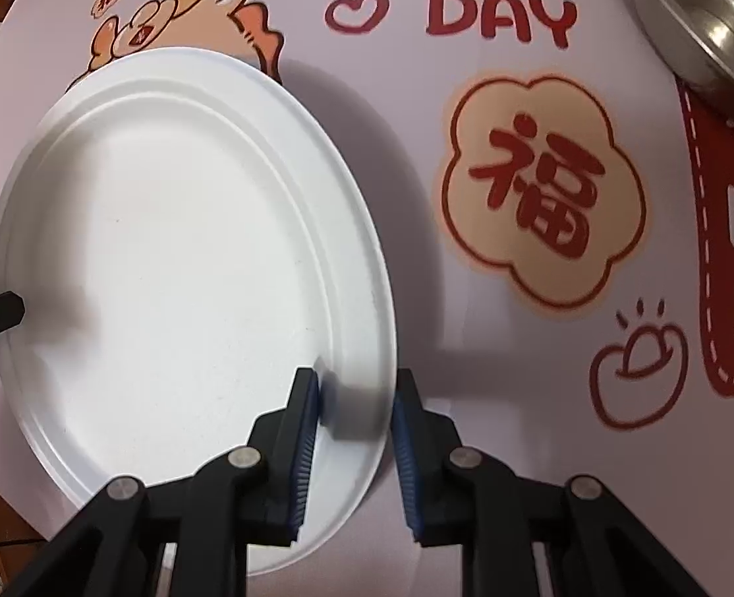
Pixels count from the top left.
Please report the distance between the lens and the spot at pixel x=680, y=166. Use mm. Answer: 121 mm
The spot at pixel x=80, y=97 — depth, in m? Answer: 0.130 m
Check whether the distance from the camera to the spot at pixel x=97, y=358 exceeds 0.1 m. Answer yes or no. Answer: Yes
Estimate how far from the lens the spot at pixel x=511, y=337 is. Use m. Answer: 0.134 m
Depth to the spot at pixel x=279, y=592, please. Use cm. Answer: 14.7 cm
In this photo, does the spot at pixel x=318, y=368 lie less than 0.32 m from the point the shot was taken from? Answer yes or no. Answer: Yes
